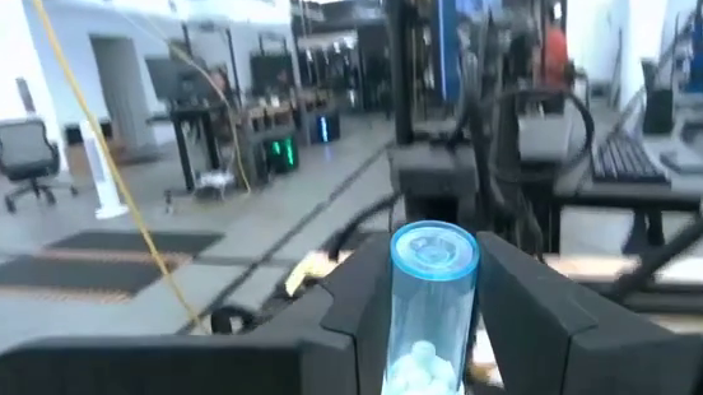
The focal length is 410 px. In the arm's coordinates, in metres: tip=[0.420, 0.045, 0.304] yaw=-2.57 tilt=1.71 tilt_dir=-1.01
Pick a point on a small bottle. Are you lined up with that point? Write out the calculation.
Small bottle: pixel (436, 252)
Going straight down, the gripper lands at: (435, 252)
Error right in the picture ~ -0.001 m
Error up in the picture ~ -0.012 m
Picture right, in the arm's axes = (cos(yaw), sin(yaw)) = (cos(-2.57), sin(-2.57)) = (-0.841, -0.541)
Picture up, in the arm's axes = (-sin(yaw), cos(yaw)) = (0.541, -0.841)
Move = error right * picture right + error up * picture up = -0.001 * (-0.841, -0.541) + (-0.012) * (0.541, -0.841) = (-0.006, 0.011) m
Goal = tip + move = (0.420, 0.045) + (-0.006, 0.011) = (0.414, 0.056) m
Length of the move = sqrt((-0.006)**2 + 0.011**2) = 0.013 m
Lined up (within 0.02 m)? 0.013 < 0.02, so yes
